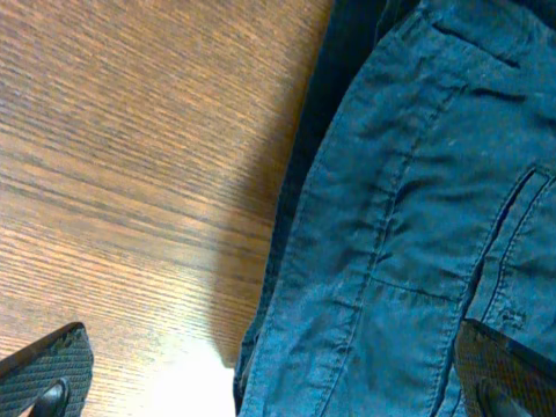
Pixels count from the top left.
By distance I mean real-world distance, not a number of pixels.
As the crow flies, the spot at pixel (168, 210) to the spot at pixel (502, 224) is 18.2 cm.
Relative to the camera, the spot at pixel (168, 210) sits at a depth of 15.2 cm.
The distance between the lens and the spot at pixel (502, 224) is 21.3 cm.
